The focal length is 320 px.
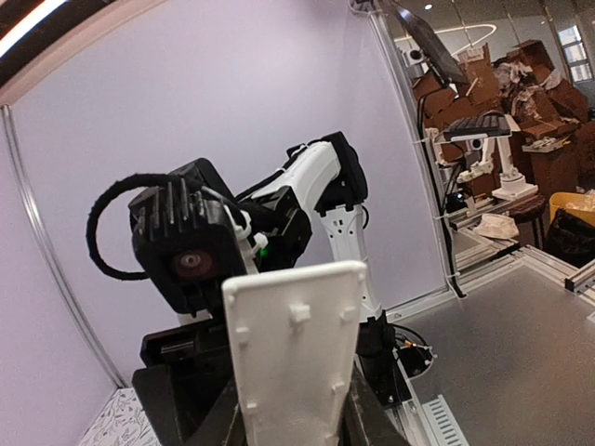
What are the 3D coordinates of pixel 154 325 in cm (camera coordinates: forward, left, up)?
(77.7, 38.2, -29.2)

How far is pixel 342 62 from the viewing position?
0.641 metres

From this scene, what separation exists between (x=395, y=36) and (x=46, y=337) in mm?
1141

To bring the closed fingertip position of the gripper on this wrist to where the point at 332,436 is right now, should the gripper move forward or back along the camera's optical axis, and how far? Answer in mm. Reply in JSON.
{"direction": "back", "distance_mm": 22}

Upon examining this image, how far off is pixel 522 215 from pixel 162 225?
1.306 m

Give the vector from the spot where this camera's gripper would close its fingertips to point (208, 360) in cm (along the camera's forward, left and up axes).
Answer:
(4.7, 4.2, -1.8)

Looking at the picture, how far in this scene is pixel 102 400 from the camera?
0.714 m

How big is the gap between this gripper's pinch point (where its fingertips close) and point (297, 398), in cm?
2.9

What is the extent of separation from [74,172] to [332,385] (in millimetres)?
875

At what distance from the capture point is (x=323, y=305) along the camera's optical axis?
60mm

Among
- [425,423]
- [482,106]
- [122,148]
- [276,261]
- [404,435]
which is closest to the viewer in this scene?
[404,435]

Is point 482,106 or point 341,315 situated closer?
point 341,315

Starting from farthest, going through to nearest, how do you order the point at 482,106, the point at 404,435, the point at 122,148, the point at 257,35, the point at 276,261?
the point at 482,106 > the point at 122,148 > the point at 257,35 > the point at 276,261 > the point at 404,435

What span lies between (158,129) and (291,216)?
546 millimetres

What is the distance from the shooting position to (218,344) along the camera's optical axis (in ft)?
0.474

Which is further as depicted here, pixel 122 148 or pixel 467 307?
pixel 122 148

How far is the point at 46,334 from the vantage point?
0.629 meters

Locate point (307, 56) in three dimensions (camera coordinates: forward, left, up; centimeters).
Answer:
(64.0, -2.8, 35.9)

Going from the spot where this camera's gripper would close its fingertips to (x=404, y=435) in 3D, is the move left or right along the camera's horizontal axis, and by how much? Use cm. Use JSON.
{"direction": "right", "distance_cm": 2.4}

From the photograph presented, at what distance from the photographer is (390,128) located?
67.0 cm

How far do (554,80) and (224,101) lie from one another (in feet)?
14.484

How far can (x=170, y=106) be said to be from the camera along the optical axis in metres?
0.663

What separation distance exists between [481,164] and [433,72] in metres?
0.767

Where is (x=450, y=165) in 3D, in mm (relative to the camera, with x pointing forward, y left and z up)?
(668, -360, 122)

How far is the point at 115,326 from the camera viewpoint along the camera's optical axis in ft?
2.568

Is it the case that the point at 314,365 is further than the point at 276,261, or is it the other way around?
the point at 276,261

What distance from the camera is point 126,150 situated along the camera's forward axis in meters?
0.684
